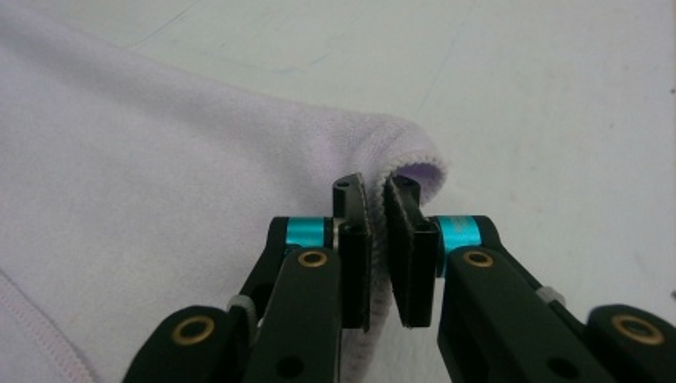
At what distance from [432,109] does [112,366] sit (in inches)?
7.40

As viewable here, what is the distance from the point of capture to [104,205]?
17.0cm

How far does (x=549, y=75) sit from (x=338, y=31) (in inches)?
5.42

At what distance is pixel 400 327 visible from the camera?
124 mm

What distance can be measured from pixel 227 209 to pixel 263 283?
0.100 meters

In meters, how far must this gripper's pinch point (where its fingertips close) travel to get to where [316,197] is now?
0.052

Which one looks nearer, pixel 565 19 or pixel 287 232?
pixel 287 232

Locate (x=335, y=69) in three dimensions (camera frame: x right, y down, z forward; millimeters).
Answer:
(-1, -77, 219)

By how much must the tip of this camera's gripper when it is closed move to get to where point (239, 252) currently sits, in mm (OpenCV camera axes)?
(-51, 20, 38)

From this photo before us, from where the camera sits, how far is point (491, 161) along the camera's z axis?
170 mm

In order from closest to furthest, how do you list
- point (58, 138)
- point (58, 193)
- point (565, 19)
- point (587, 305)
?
point (587, 305) → point (58, 193) → point (58, 138) → point (565, 19)

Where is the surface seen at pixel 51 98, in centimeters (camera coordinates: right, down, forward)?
(-18.3, -6.0, 22.1)

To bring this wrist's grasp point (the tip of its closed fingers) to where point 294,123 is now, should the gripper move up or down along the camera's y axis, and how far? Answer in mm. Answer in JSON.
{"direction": "up", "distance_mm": 40}

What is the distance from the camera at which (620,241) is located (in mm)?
144

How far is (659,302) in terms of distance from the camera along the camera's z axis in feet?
0.425

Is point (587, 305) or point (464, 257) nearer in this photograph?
point (464, 257)

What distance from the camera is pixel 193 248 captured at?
153mm

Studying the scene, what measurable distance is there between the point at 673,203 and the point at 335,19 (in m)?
0.221

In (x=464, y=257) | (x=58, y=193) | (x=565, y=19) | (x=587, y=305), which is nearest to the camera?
(x=464, y=257)

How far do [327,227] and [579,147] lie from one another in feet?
0.508

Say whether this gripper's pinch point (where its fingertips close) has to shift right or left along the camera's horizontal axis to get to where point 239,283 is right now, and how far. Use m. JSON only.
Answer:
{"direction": "left", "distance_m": 0.049}

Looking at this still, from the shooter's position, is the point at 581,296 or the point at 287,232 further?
the point at 581,296

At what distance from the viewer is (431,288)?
78 mm

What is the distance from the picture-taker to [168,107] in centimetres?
19.7

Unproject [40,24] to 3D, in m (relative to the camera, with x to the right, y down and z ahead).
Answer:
(-0.198, -0.111, 0.230)

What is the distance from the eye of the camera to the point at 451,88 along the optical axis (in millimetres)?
202
